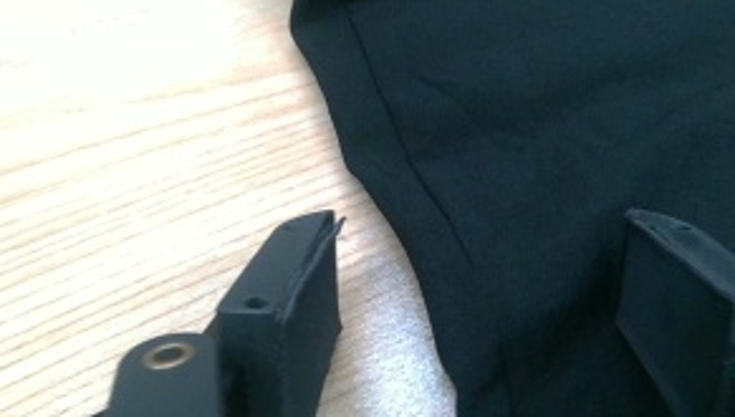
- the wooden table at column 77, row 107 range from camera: 0.15 metres
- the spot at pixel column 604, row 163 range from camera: 0.10 metres
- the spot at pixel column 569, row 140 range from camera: 0.11 metres
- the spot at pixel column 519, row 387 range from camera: 0.09 metres
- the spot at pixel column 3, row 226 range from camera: 0.13 metres
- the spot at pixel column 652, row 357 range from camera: 0.08 metres
